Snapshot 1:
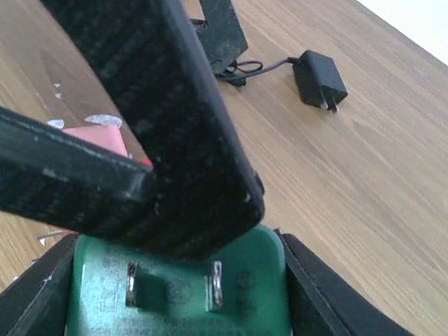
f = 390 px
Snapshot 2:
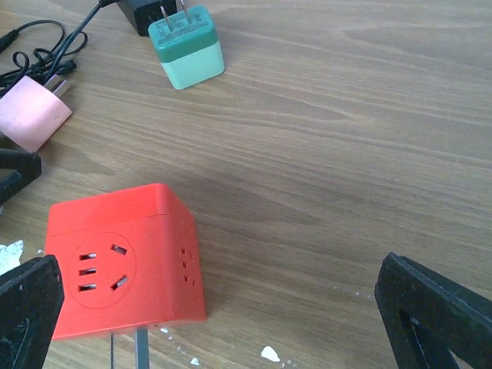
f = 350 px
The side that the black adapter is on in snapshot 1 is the right.
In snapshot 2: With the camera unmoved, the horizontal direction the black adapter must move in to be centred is right.
